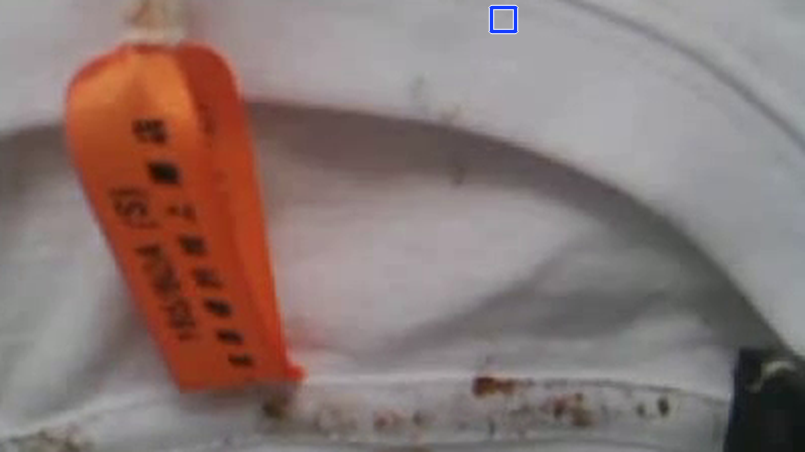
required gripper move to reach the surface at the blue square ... 2 centimeters to the right, 5 centimeters up, 1 centimeter forward
